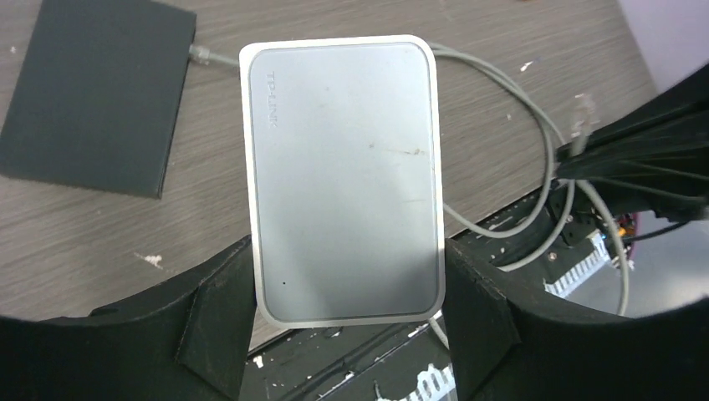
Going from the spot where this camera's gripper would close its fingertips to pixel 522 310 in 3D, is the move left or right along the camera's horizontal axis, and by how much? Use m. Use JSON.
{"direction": "right", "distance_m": 0.037}

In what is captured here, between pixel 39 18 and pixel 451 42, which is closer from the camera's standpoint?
pixel 39 18

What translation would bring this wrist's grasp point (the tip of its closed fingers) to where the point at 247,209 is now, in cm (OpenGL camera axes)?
(-9.1, 1.2, -16.5)

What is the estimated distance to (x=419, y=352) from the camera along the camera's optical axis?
13.75 inches

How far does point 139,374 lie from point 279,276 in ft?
0.215

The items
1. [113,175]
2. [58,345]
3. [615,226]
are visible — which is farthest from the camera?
[615,226]

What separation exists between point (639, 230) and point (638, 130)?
411mm

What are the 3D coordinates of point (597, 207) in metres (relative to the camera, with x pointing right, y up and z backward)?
(0.317, -0.006, -0.466)

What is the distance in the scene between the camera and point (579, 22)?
54.8cm

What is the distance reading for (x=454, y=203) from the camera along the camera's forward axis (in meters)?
0.399

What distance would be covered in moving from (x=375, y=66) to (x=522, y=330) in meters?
0.095

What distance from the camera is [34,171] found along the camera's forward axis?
245 mm

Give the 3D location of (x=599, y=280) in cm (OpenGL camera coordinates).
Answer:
(31.9, -10.1, -46.5)

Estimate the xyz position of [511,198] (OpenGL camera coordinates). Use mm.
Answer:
(189, 5, -432)

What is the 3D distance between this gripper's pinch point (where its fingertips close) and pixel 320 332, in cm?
19.7

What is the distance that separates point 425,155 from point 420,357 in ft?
0.913

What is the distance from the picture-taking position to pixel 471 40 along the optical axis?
0.452 metres

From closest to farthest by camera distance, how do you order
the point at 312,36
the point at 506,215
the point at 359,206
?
the point at 359,206
the point at 312,36
the point at 506,215

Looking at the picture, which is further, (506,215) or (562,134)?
(562,134)

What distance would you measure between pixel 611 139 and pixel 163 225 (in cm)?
31.8

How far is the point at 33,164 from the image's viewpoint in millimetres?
245

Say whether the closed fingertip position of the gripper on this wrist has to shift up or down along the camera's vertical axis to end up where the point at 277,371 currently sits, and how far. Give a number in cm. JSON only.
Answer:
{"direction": "down", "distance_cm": 12.3}

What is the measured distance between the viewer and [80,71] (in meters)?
0.264

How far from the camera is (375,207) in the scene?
0.421ft

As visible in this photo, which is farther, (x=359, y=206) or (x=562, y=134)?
(x=562, y=134)

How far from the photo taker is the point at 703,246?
1.874 feet

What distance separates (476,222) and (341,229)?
31.3 centimetres
